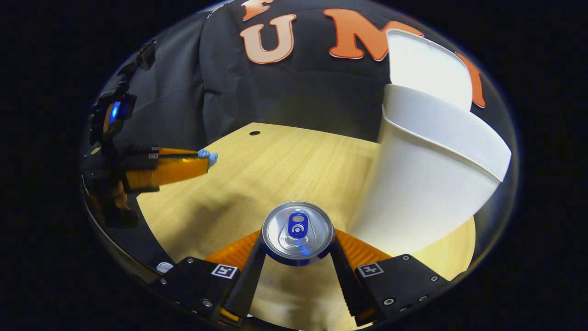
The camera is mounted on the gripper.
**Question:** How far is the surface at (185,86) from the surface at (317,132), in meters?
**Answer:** 0.705 m

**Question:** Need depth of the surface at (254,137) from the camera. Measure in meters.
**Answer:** 0.597 m

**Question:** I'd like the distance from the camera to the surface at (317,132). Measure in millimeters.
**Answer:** 624 mm

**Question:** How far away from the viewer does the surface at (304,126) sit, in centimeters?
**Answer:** 66.7 cm

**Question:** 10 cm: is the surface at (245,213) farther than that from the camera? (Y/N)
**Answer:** Y

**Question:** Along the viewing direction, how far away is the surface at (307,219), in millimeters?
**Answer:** 117 mm

